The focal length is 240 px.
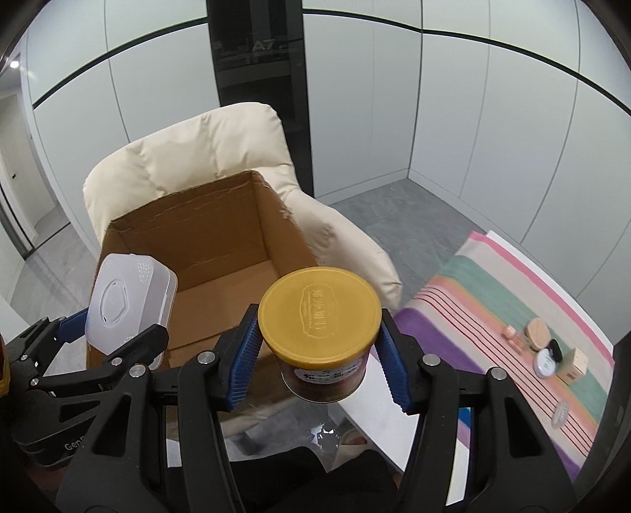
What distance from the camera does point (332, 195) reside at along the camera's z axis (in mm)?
1353

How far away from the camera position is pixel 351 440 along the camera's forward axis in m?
0.560

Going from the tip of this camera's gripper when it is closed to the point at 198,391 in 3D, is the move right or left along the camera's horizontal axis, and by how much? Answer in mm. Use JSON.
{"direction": "left", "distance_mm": 36}

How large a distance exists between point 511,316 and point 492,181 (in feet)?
3.270

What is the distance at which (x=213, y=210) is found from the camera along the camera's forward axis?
15.57 inches

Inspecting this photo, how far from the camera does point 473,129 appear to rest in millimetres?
971

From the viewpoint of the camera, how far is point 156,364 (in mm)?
128

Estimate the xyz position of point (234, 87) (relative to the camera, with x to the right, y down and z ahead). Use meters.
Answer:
(-0.313, -0.613, 0.736)

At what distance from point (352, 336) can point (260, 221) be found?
392 millimetres

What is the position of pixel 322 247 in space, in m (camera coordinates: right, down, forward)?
(0.011, -0.003, 0.467)

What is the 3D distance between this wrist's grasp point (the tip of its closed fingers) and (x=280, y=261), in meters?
0.296

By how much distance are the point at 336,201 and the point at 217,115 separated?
0.979m

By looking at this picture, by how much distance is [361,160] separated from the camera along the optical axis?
1.289 metres

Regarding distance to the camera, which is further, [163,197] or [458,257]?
[458,257]

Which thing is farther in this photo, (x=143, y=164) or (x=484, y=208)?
(x=484, y=208)

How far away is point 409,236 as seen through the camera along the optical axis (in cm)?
117.1

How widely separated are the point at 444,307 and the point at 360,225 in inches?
35.47

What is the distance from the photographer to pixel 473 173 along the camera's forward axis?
1.098 metres

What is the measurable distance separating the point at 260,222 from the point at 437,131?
1281 mm

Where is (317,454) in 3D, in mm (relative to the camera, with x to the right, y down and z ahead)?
(3, 615, 537)

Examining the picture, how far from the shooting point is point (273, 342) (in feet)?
0.303

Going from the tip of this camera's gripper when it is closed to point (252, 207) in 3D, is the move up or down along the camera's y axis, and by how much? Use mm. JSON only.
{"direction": "up", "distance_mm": 112}

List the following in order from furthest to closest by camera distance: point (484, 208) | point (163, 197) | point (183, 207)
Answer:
point (484, 208), point (183, 207), point (163, 197)

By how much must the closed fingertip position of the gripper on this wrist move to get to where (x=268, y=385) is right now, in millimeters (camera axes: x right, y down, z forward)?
(-52, 110, 100)

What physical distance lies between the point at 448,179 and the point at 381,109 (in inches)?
22.94

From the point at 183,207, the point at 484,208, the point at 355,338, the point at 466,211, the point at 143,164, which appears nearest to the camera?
the point at 355,338

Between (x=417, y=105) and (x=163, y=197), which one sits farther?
(x=417, y=105)
